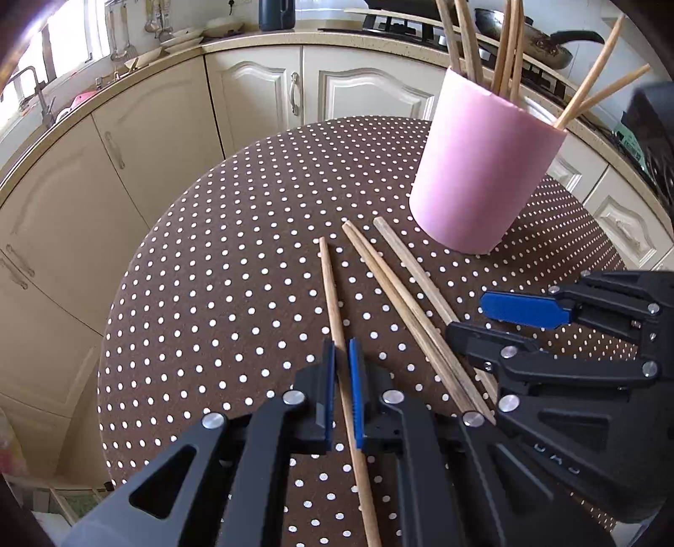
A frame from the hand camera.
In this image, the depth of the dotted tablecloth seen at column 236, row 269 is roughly 15 centimetres.
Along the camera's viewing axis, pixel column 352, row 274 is 15 centimetres out.
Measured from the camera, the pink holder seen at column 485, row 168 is 11 centimetres away.
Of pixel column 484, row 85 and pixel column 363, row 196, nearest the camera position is pixel column 484, row 85.
